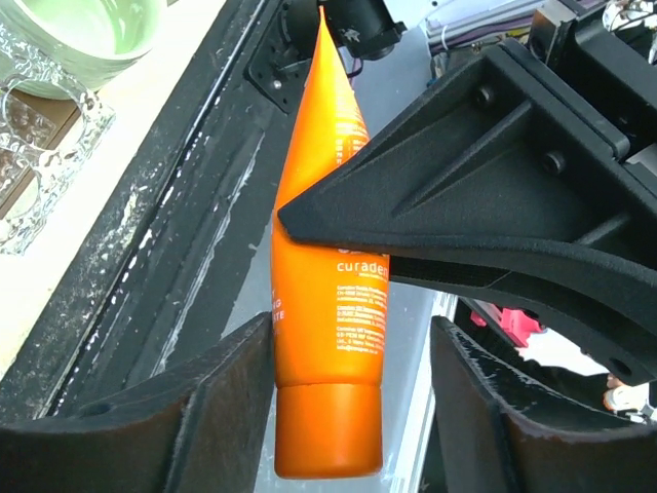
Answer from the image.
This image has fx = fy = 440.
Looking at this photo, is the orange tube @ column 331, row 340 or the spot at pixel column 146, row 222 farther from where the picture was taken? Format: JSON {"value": "spot at pixel column 146, row 222"}
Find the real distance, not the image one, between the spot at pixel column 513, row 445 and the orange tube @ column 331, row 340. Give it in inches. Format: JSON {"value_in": 2.6}
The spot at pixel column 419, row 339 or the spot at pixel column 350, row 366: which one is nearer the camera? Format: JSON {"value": "spot at pixel column 350, row 366"}
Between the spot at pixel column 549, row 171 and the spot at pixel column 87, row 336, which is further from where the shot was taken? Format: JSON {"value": "spot at pixel column 87, row 336"}
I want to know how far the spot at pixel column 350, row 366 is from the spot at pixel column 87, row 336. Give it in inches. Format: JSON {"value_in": 12.9}
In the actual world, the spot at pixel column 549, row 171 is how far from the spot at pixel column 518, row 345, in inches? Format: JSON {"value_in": 39.7}
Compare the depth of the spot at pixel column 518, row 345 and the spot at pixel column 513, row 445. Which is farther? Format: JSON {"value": "spot at pixel column 518, row 345"}
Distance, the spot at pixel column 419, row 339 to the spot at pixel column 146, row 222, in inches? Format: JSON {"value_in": 19.5}
